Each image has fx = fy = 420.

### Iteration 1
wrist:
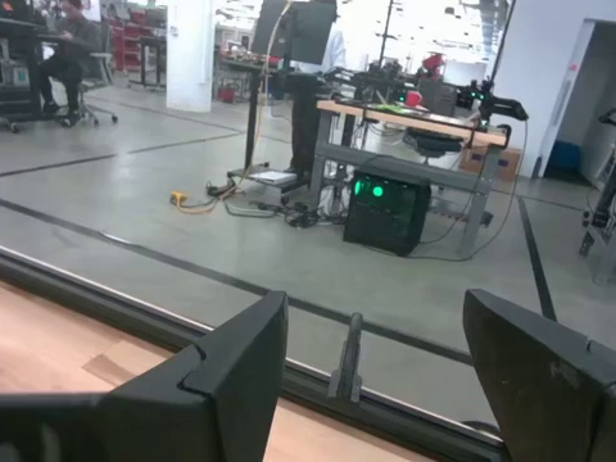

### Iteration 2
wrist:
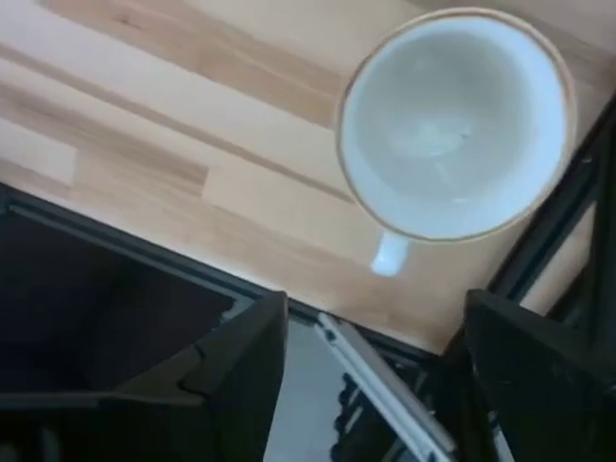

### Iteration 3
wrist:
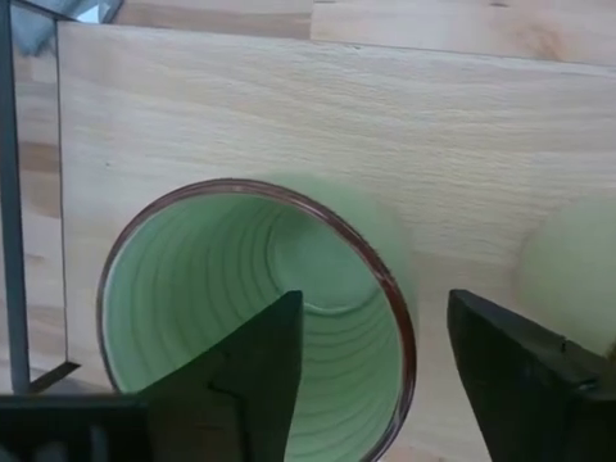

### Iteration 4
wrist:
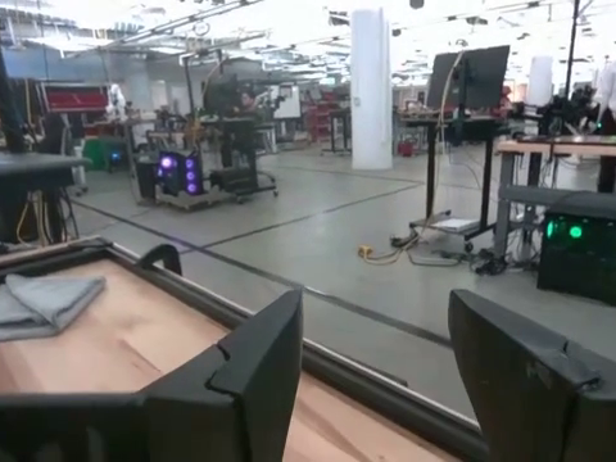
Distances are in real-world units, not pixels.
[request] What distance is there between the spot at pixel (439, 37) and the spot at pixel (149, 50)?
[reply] 3.70 m.
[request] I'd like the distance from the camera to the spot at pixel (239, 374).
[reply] 0.06 m.
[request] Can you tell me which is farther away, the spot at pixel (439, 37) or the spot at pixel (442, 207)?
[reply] The spot at pixel (439, 37).
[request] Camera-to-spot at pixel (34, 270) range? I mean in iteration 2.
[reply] 0.36 m.
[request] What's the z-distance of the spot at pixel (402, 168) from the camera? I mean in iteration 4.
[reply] 6.06 m.
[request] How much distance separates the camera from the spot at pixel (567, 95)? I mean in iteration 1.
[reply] 5.62 m.
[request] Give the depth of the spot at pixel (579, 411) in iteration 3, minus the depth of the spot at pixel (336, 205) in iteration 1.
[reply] -3.18 m.
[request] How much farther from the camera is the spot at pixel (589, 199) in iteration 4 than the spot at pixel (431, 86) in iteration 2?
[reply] 2.05 m.
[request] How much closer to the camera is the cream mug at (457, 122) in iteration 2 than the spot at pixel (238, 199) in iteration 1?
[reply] 3.05 m.
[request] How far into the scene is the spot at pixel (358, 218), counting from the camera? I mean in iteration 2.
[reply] 0.32 m.
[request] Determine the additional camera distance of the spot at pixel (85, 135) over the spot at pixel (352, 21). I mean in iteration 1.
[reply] 1.03 m.
